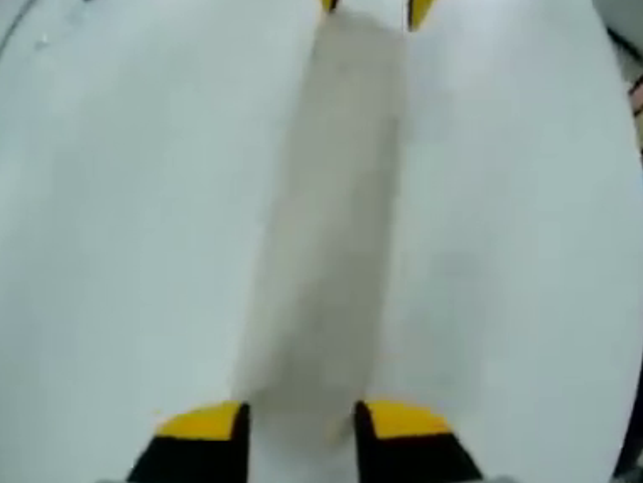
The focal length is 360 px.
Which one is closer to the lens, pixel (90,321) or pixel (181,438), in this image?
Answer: pixel (181,438)
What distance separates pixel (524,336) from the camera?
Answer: approximately 15.9 cm
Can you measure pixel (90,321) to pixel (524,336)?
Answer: approximately 23.3 cm
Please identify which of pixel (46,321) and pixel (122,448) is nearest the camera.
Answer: pixel (122,448)
